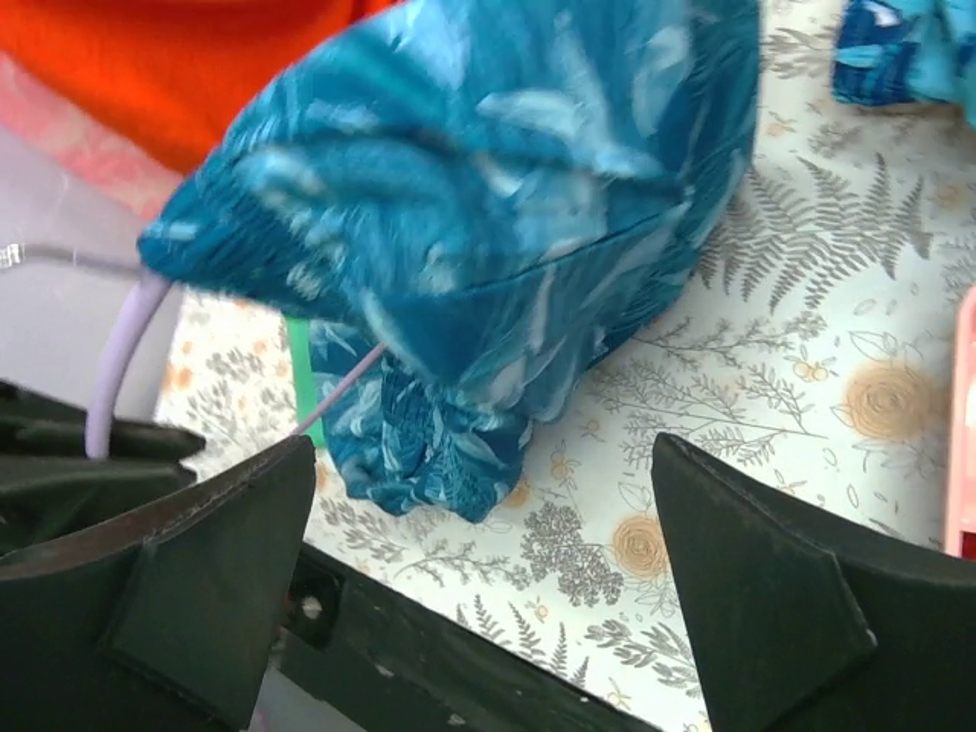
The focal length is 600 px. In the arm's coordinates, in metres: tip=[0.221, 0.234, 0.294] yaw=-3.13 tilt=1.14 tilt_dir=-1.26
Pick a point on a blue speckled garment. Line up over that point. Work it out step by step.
Blue speckled garment: at (479, 186)
Where the gripper would land: (725, 468)
Error right in the image ≈ -0.006 m
Error up in the image ≈ 0.075 m
Image right, in the arm's axes = (cos(yaw), sin(yaw)) = (cos(-3.13), sin(-3.13)) = (-1.000, -0.012)
Image up, in the arm's axes = (-sin(yaw), cos(yaw)) = (0.012, -1.000)
Move = error right × image right + error up × image up = -0.006 × (-1.000, -0.012) + 0.075 × (0.012, -1.000) = (0.007, -0.075) m
Goal = tip + move = (0.221, 0.234) + (0.007, -0.075) = (0.228, 0.159) m
Length of the move = √(0.007² + (-0.075)²) = 0.075 m
Lined up before moving (within 0.02 m)? 0.075 ≥ 0.02, so no
